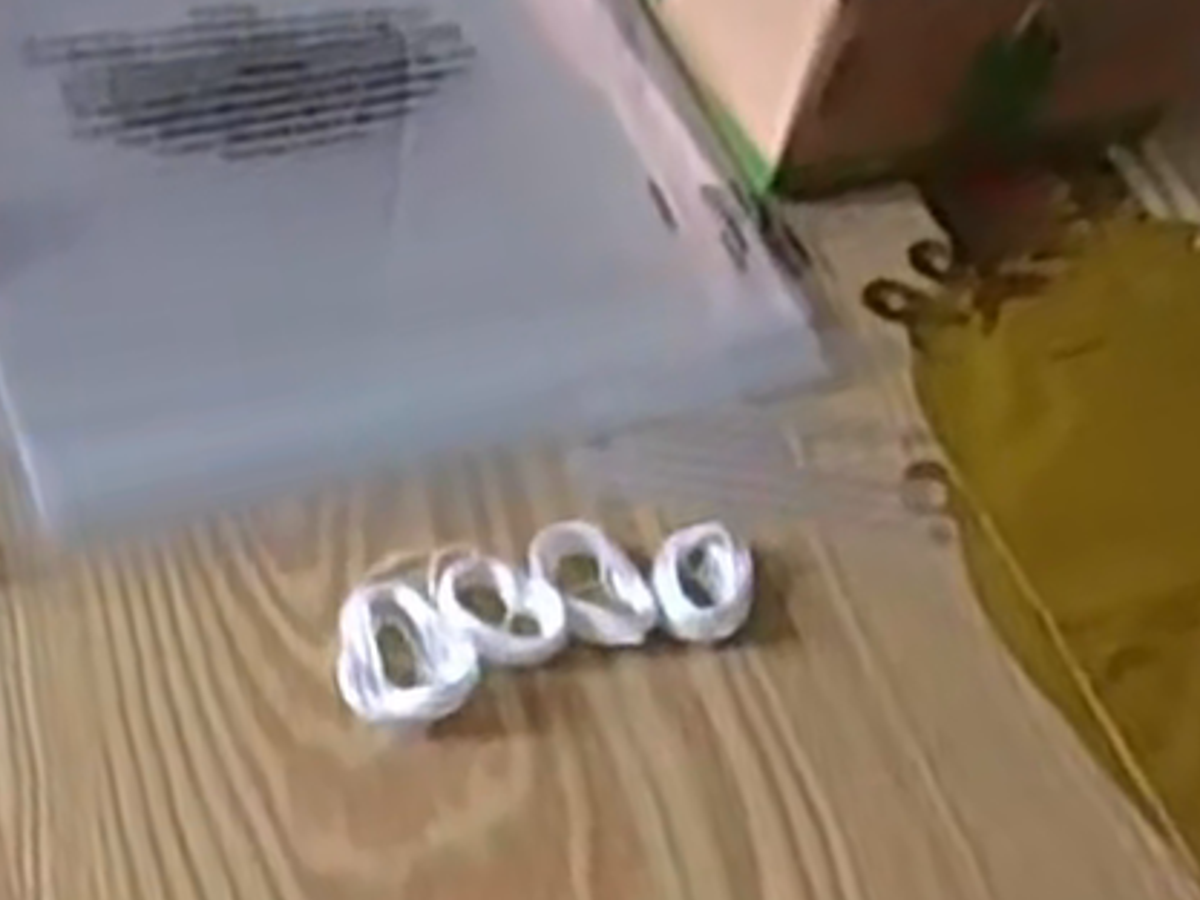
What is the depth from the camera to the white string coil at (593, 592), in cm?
47.9
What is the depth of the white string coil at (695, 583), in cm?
48.3
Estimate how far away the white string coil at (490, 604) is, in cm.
47.5
